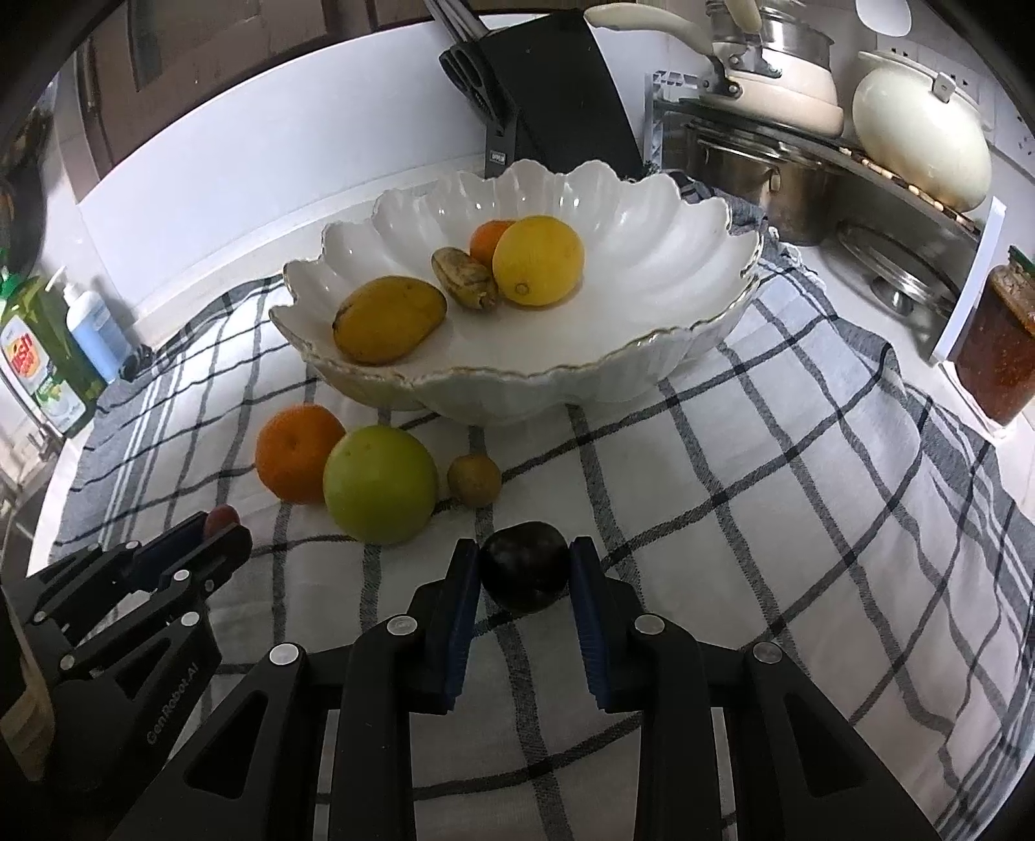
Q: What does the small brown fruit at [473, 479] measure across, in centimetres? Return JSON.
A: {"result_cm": 2.2}
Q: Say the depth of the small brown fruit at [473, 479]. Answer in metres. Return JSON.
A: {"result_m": 0.158}
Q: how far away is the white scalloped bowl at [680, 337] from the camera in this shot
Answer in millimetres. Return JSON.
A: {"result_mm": 121}
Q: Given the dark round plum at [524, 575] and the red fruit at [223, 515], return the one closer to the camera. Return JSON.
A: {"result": "dark round plum"}
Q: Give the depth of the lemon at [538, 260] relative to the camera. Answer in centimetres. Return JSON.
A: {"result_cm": 21.0}
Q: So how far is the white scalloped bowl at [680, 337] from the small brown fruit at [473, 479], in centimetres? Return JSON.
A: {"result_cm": 9.4}
